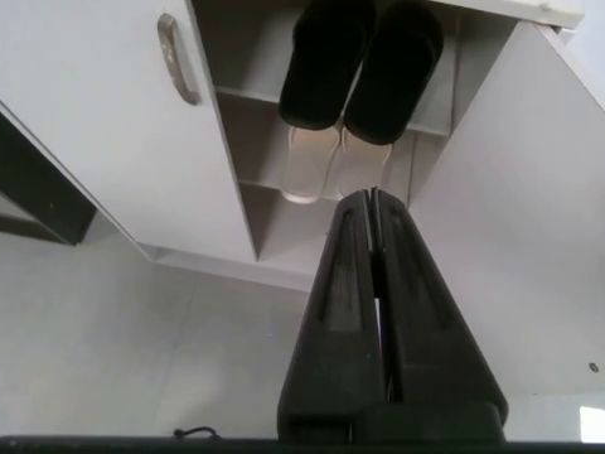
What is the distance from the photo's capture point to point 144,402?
36.95 inches

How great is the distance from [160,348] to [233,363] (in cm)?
17.3

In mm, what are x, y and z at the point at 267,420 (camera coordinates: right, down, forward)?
(-75, 423, 908)

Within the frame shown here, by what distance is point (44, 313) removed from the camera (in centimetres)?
102.0

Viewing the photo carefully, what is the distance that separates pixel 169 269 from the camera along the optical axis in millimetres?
1047

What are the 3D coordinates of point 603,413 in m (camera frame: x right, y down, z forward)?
(0.690, 0.429, 0.881)

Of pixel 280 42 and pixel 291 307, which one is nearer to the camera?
pixel 280 42

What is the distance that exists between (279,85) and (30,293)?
871 millimetres

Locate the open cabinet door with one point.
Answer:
(570, 252)

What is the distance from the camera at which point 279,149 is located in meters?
0.763

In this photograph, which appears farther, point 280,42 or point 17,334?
point 17,334

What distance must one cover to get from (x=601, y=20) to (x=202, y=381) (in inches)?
38.46

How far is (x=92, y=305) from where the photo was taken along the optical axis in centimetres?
102.3

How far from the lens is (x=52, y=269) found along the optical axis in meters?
1.062

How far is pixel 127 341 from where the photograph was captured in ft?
3.235

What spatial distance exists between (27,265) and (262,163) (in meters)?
0.711

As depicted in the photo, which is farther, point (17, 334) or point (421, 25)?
point (17, 334)

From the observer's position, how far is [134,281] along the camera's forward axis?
3.410 feet
